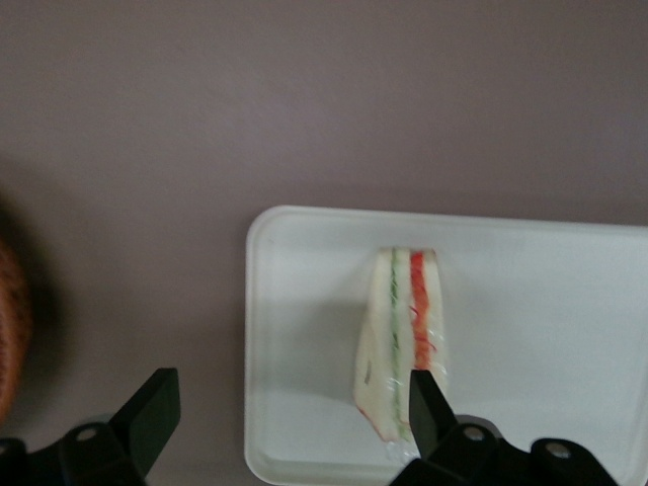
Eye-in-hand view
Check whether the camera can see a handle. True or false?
False.

Tell me the sideways offset of the tray near (547, 305) relative to the end effector. In m, please. No need to be exact. Leave out the unit. Use signs: + is left. (Use "NOT_FOUND" if it's out of view.)
-0.21

Point to the sandwich. (Use "NOT_FOUND" if it's out of view.)
(402, 343)

